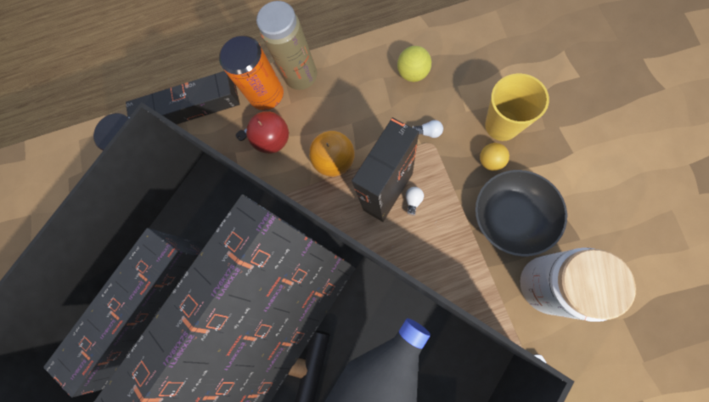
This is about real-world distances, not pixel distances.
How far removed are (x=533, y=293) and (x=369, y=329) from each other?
9.26 inches

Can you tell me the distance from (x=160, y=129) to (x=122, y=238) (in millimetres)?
192

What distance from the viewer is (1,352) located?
19.80 inches

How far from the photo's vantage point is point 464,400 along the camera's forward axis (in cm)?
51.6

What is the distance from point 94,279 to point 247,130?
33.5 centimetres

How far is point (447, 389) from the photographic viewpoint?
522 millimetres

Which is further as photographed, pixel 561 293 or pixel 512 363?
pixel 512 363

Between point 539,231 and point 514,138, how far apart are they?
15.7cm

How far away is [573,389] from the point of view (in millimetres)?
509

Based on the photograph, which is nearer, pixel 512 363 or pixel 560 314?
pixel 560 314

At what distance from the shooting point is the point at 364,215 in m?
0.596

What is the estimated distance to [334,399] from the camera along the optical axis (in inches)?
15.34

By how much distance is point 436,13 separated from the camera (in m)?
0.670

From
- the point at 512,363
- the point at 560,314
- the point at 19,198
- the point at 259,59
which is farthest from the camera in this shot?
the point at 19,198

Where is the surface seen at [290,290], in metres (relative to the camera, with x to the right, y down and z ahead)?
(-0.078, 0.109, 0.453)

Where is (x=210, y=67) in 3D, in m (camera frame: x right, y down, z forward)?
(-0.598, -0.553, 1.531)

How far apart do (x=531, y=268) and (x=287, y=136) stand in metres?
0.422

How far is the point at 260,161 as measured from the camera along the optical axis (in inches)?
25.17

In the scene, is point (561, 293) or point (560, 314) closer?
point (561, 293)

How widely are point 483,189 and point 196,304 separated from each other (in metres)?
0.415

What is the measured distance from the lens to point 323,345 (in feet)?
1.746

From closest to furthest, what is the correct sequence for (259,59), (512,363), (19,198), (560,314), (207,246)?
(207,246)
(560,314)
(512,363)
(259,59)
(19,198)

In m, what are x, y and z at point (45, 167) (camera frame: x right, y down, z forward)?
(-0.571, -0.063, 0.683)
